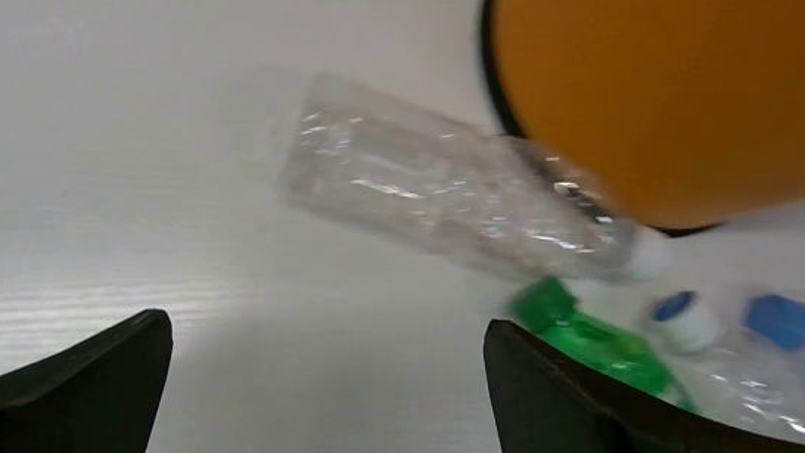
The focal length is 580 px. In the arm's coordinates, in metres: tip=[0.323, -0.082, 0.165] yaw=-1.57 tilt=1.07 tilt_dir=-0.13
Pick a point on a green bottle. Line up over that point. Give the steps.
Green bottle: at (608, 348)
Where the gripper would land: (269, 344)
Offset right in the image ≈ 0.176 m
Offset up in the image ≈ -0.001 m
Image right, in the arm's axes = (cos(yaw), sin(yaw)) = (cos(-1.57), sin(-1.57)) = (0.001, -1.000)
Image up, in the arm's axes = (-sin(yaw), cos(yaw)) = (1.000, 0.001)
Move = offset right * image right + offset up * image up = 0.176 * (0.001, -1.000) + (-0.001) * (1.000, 0.001) = (-0.001, -0.176) m
Target = tip + move = (0.323, -0.082) + (-0.001, -0.176) = (0.322, -0.258) m
Distance to move = sqrt((-0.001)^2 + (-0.176)^2) = 0.176 m
Lined up to begin with (within 0.02 m)? 0.176 >= 0.02, so no
